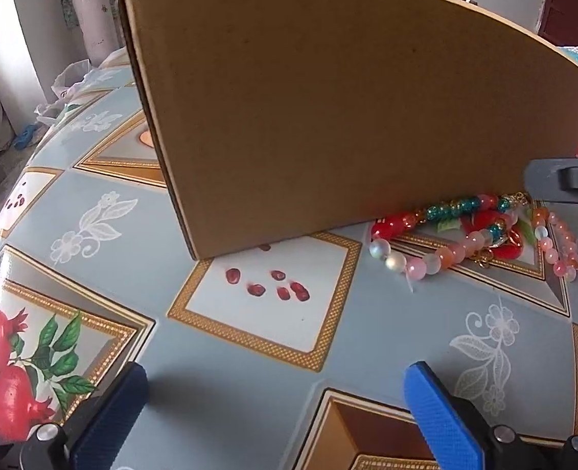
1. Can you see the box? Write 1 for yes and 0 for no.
1
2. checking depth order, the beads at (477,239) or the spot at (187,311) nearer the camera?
The spot at (187,311) is the nearer one.
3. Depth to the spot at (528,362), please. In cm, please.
The spot at (528,362) sits about 11 centimeters away.
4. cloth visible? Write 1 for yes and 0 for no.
1
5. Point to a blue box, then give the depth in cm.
This image doesn't seem to have a blue box in it.
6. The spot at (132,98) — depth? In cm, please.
Roughly 26 centimeters from the viewpoint.
